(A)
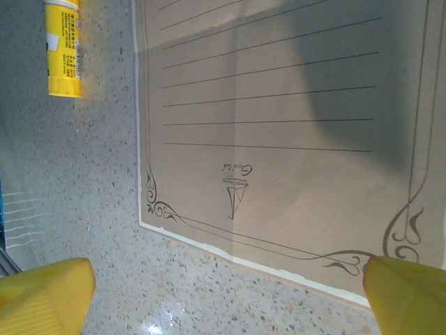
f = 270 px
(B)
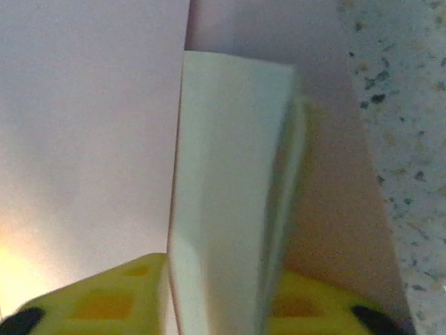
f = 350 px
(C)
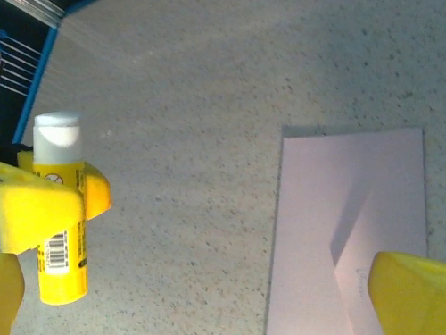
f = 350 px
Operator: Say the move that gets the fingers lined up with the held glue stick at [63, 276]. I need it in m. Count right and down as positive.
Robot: -0.065, 0.066
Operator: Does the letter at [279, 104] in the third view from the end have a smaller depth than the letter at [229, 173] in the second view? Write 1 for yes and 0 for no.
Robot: 0
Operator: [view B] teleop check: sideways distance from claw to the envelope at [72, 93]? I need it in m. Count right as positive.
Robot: -0.040
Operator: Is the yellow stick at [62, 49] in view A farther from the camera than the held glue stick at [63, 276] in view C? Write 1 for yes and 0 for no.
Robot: 1
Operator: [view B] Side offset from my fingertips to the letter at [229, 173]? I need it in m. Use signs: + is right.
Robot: 0.007
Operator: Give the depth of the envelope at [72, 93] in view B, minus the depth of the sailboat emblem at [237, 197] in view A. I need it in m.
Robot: -0.033
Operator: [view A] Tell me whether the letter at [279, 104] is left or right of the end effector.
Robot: right
